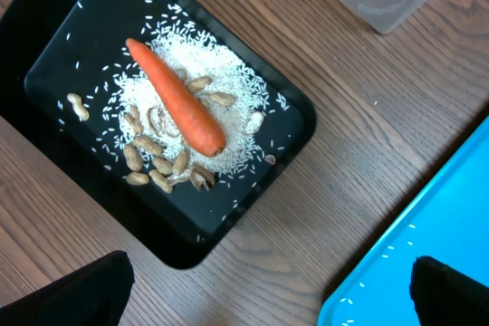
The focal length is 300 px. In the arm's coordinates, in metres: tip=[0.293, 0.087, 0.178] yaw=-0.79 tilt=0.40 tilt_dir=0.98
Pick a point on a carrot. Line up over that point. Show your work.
Carrot: pixel (202, 132)
Going straight down, the gripper lands at: (288, 188)
Error right in the picture ≈ -0.069 m
Error up in the picture ≈ 0.050 m
Picture right, in the arm's axes = (cos(yaw), sin(yaw)) = (cos(-0.79), sin(-0.79)) = (0.704, -0.710)
Picture up, in the arm's axes = (-sin(yaw), cos(yaw)) = (0.710, 0.704)
Move = error right × picture right + error up × picture up = -0.069 × (0.704, -0.710) + 0.050 × (0.710, 0.704) = (-0.013, 0.084) m
Goal = tip + move = (0.293, 0.087) + (-0.013, 0.084) = (0.280, 0.171) m
Length of the move = √((-0.013)² + 0.084²) = 0.085 m
Lined up to begin with (within 0.02 m)? 0.085 ≥ 0.02, so no
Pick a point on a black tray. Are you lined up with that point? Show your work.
Black tray: pixel (31, 57)
Going straight down, the gripper lands at: (288, 188)
Error right in the picture ≈ -0.250 m
Error up in the picture ≈ 0.124 m
Picture right, in the arm's axes = (cos(yaw), sin(yaw)) = (cos(-0.79), sin(-0.79)) = (0.704, -0.710)
Picture up, in the arm's axes = (-sin(yaw), cos(yaw)) = (0.710, 0.704)
Move = error right × picture right + error up × picture up = -0.250 × (0.704, -0.710) + 0.124 × (0.710, 0.704) = (-0.088, 0.265) m
Goal = tip + move = (0.293, 0.087) + (-0.088, 0.265) = (0.205, 0.352) m
Length of the move = √((-0.088)² + 0.265²) = 0.279 m
Lined up (within 0.02 m)? 0.279 ≥ 0.02, so no
